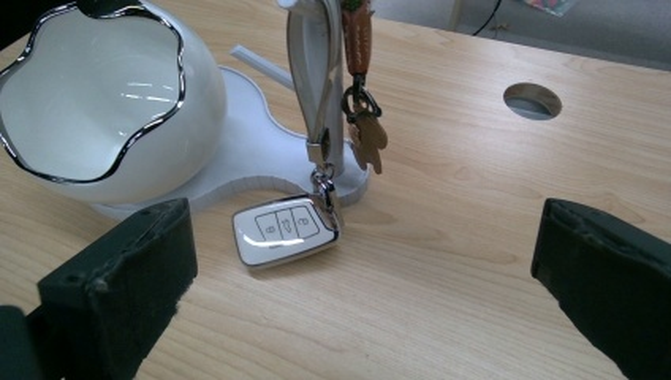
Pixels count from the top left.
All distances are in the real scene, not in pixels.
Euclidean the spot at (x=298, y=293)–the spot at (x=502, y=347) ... 12.4 cm
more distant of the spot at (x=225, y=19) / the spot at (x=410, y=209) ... The spot at (x=225, y=19)
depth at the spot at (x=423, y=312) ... 20.9 cm
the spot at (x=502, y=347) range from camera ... 19.7 cm
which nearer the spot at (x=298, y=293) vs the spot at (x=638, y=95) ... The spot at (x=298, y=293)
